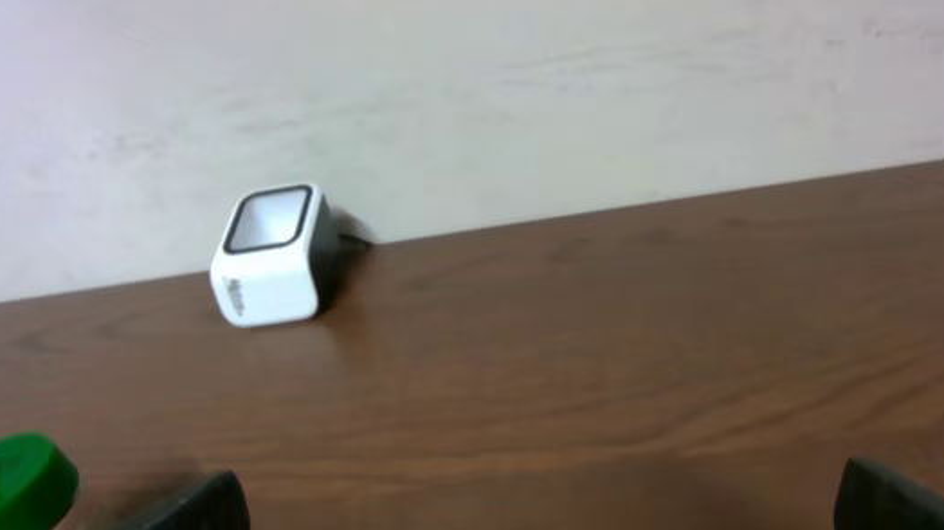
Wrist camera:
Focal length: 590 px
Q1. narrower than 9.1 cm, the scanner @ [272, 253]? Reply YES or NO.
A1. NO

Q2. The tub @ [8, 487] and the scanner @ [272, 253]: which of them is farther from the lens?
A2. scanner

